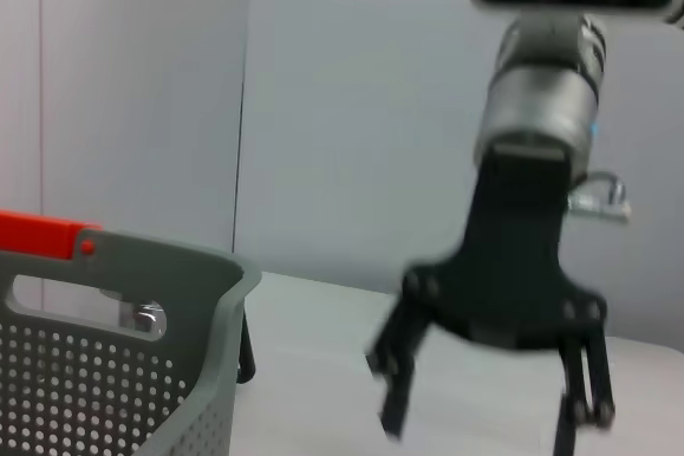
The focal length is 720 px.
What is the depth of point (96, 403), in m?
0.45
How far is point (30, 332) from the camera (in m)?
0.46
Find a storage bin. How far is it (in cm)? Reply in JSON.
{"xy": [114, 395], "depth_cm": 45.0}
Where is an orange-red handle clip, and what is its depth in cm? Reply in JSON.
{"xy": [12, 229], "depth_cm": 44.6}
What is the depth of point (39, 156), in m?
0.61
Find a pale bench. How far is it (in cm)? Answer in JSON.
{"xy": [313, 395], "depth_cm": 64.1}
